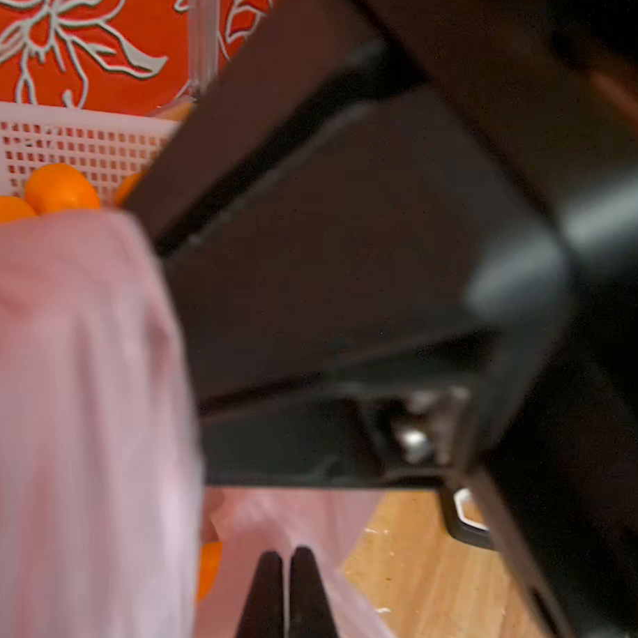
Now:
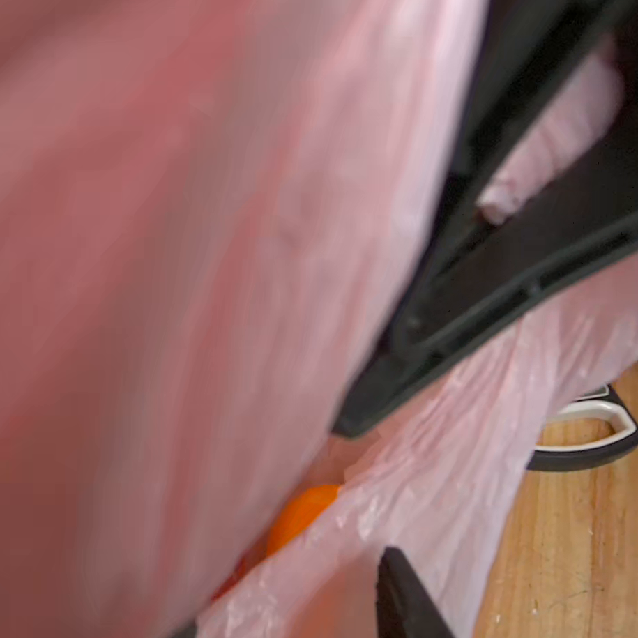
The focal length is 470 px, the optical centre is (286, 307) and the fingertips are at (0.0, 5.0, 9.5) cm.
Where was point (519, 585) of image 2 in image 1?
out of view
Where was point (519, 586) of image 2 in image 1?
out of view
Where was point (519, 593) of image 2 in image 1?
out of view
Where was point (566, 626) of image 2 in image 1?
out of view
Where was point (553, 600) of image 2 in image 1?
out of view
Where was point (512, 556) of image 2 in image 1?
[431, 620]
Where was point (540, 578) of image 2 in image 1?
out of view
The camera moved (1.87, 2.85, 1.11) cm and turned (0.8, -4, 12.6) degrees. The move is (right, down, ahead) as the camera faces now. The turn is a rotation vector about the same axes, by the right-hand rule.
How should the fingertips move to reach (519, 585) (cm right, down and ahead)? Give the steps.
Same point in image 1: out of view, so can't triangulate
Depth ~ 28.6 cm
Right of the camera ~ 14.2 cm
Down from the camera ~ 15.9 cm
Offset = (right, down, depth) - fingertips = (14.2, 15.9, 28.6) - (0.0, 5.0, 9.5) = (14.2, 10.9, 19.1) cm
Is that point where the fingertips would close? no
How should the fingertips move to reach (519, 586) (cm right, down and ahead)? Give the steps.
Same point in image 1: out of view, so can't triangulate
Depth ~ 28.5 cm
Right of the camera ~ 14.2 cm
Down from the camera ~ 15.9 cm
Offset = (right, down, depth) - fingertips = (14.2, 15.9, 28.5) - (0.0, 5.0, 9.5) = (14.2, 10.9, 19.0) cm
Is that point where the fingertips would close? no
